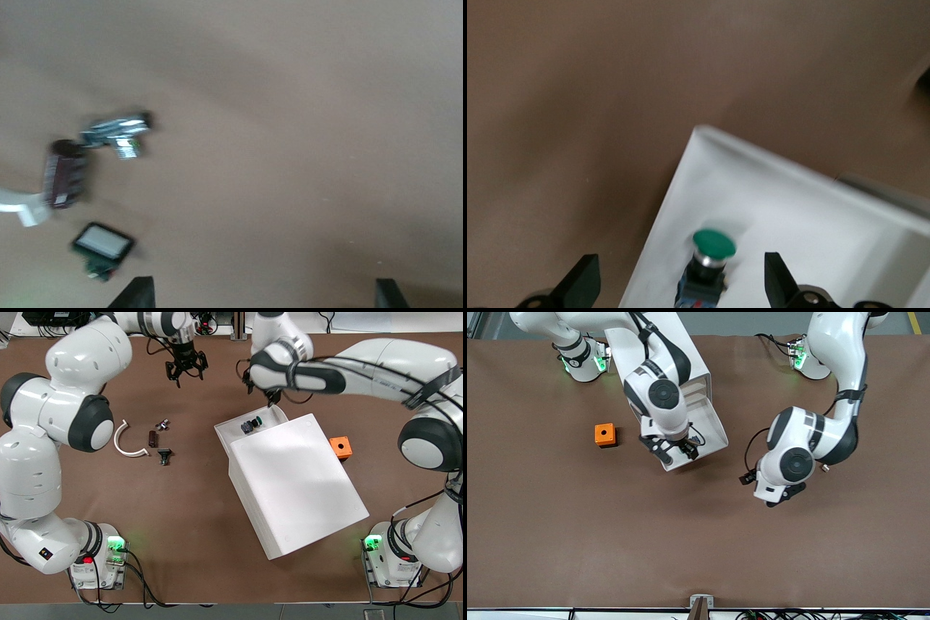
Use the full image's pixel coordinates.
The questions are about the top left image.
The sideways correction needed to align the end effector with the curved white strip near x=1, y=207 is 27.1 centimeters to the left.
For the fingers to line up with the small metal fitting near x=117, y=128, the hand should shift 13.4 centimeters to the left.
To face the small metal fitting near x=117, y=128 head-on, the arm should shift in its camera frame up.
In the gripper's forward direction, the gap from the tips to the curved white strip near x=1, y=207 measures 19.8 centimeters.
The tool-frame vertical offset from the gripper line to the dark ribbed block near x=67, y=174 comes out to 3.2 centimeters up.
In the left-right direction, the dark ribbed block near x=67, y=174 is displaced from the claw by 18.9 centimeters to the left.
